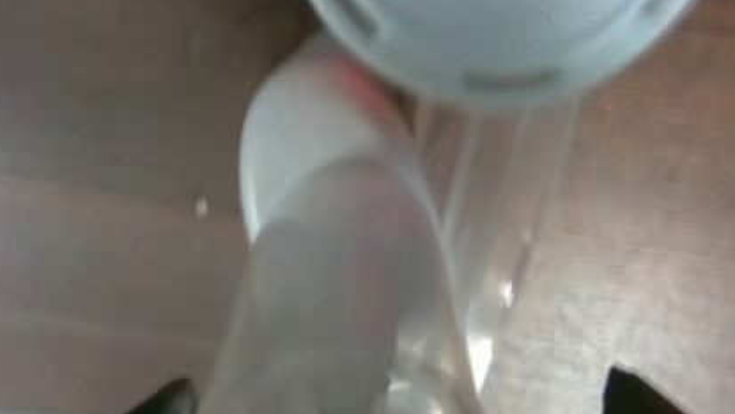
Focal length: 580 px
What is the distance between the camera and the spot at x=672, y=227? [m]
0.202
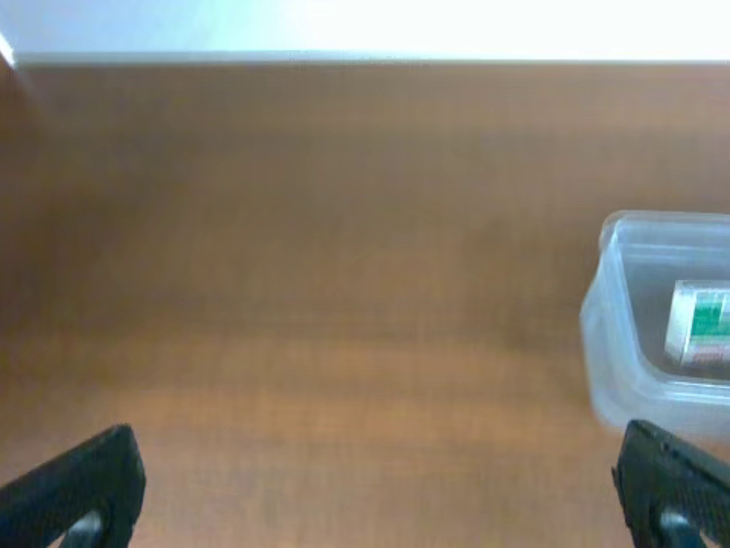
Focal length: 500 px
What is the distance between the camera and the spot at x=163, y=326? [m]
0.429
